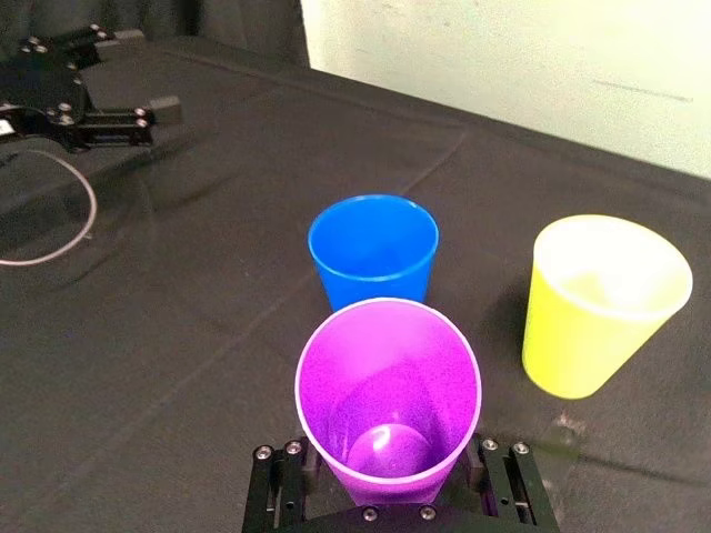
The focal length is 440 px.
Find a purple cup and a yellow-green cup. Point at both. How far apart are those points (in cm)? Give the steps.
Purple cup: pixel (389, 382), depth: about 18.4 cm
Yellow-green cup: pixel (611, 280), depth: about 22.1 cm
Offset across the image: about 12.3 cm
Depth offset = 22.1 - 18.4 = 3.7 cm
Straight-line distance = sqrt(offset across the image^2 + depth offset^2) = sqrt(12.3^2 + 3.7^2) = 12.8 cm
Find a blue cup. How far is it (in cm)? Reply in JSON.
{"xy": [373, 243], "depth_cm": 25.9}
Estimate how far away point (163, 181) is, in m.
0.415
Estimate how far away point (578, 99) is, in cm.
64.0
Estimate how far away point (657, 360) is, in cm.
24.9
